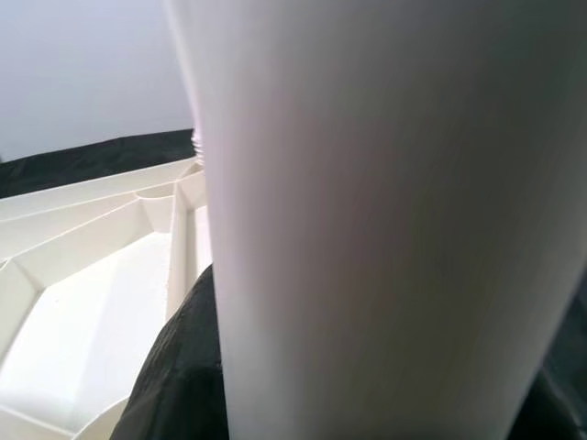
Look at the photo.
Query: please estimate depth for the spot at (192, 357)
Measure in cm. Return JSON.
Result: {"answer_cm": 6.3}
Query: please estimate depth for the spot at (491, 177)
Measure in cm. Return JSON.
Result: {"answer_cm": 4.7}
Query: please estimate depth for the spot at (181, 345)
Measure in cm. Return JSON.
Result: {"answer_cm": 6.5}
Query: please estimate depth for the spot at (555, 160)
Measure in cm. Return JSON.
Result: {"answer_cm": 4.9}
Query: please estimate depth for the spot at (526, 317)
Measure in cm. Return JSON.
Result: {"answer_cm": 5.8}
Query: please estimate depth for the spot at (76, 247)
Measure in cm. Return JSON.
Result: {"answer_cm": 26.7}
